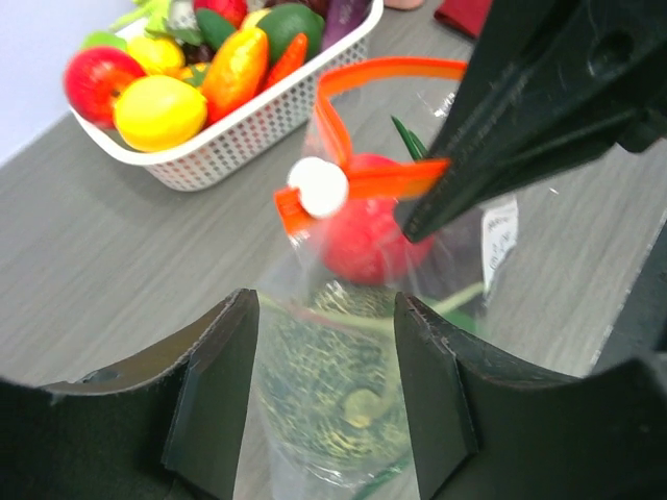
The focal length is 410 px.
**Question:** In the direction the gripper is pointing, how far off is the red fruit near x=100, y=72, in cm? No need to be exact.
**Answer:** 30

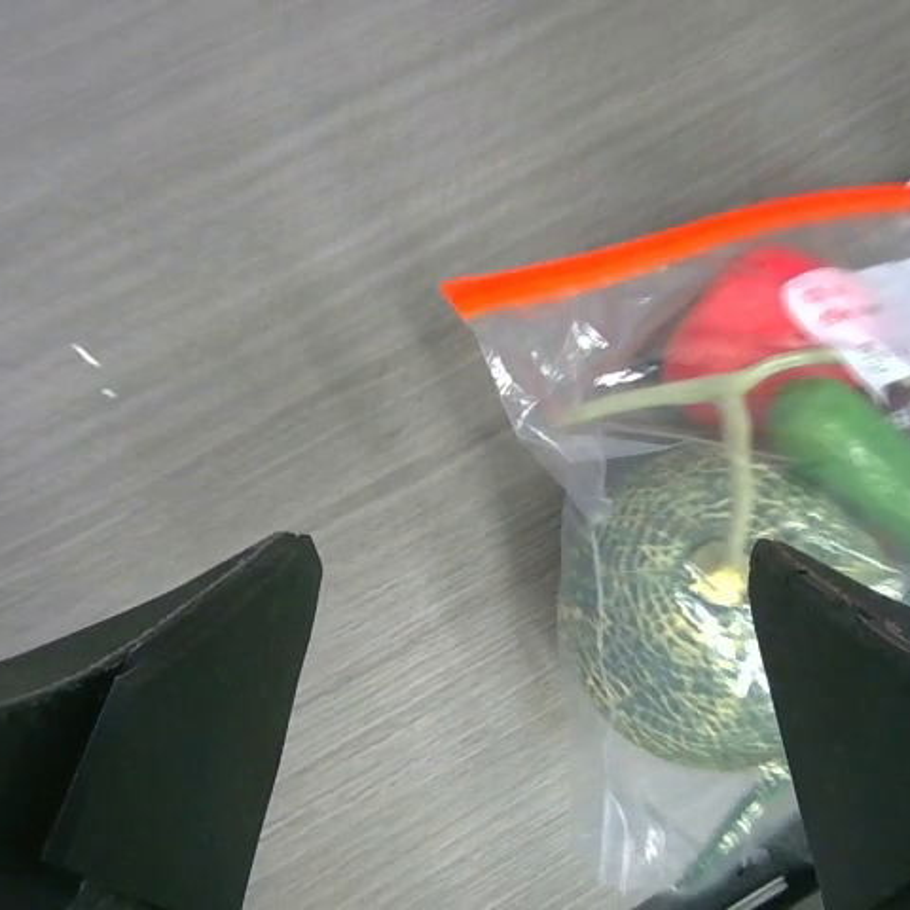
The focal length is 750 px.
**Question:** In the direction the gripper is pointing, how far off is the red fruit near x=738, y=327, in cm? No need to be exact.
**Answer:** 12

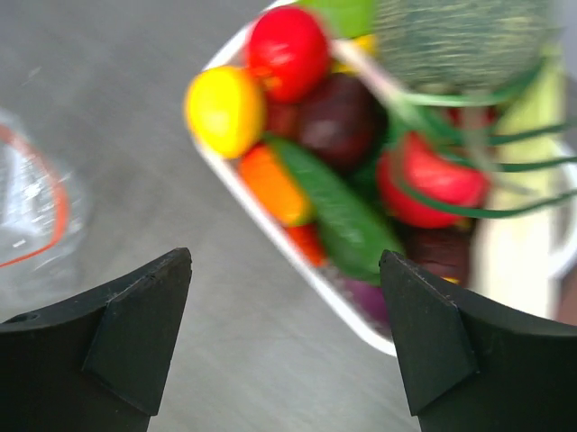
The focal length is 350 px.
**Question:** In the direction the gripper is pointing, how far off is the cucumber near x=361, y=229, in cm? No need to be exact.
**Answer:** 7

